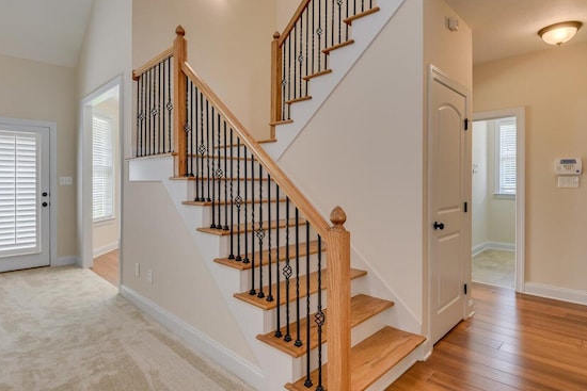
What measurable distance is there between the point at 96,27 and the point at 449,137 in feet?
15.0

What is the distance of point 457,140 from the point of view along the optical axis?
2.94 metres

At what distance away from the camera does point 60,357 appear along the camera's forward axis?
2486 mm

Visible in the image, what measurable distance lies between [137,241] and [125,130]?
1.23 metres

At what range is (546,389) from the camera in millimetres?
2123

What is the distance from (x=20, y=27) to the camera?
440cm

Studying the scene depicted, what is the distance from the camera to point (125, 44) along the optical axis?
3707 millimetres

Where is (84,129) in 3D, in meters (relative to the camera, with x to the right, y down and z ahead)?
(-3.04, -0.97, 4.88)

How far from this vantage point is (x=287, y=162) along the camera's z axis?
11.2 feet

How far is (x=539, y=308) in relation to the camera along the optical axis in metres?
3.45

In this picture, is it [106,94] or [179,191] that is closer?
[179,191]

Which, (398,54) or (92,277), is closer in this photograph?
(398,54)

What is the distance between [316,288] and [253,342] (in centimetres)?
55

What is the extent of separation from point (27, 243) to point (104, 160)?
6.22 ft

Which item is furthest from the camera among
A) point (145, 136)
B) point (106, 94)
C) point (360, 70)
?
point (106, 94)

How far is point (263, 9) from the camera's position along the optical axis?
484 cm

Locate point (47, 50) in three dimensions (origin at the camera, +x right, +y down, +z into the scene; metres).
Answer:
(-3.52, -2.08, 4.78)

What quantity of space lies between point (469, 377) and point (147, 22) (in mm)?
4397

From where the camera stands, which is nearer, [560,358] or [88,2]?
[560,358]

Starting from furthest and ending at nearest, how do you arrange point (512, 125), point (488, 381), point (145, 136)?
point (512, 125) > point (145, 136) > point (488, 381)

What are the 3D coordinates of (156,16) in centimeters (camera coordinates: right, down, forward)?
(-153, -200, 371)

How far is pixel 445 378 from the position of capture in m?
2.24

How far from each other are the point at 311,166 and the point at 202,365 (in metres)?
1.88
